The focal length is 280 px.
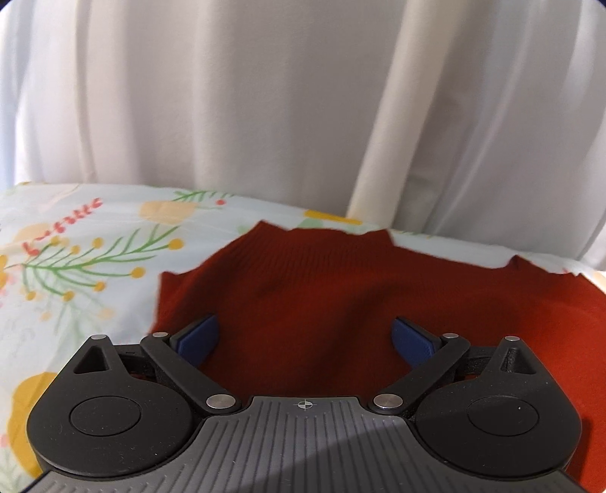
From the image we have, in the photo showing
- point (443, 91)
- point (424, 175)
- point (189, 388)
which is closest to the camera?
point (189, 388)

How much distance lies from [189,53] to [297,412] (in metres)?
0.32

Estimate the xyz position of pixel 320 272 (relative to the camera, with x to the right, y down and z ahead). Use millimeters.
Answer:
(9, 14, 180)

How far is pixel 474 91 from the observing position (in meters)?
0.24

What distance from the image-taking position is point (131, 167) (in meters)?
0.32

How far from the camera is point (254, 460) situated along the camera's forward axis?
4.3 centimetres

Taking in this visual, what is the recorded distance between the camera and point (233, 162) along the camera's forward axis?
30.0 cm

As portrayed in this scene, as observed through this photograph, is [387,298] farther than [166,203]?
No

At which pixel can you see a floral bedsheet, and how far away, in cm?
(76, 258), 18.9 cm

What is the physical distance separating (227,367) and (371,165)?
23.3cm

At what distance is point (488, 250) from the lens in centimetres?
27.1

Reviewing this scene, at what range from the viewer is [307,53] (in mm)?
231

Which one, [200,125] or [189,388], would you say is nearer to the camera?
[189,388]

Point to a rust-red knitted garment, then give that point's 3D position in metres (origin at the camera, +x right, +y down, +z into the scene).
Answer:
(322, 296), at (0.010, 0.027, 0.166)

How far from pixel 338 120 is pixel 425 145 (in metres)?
0.10

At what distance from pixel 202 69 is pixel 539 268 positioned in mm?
417

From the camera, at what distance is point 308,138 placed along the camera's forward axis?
0.29 m

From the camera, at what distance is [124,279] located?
0.18 m

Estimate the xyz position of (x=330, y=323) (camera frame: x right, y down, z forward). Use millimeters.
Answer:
(13, 40, 150)
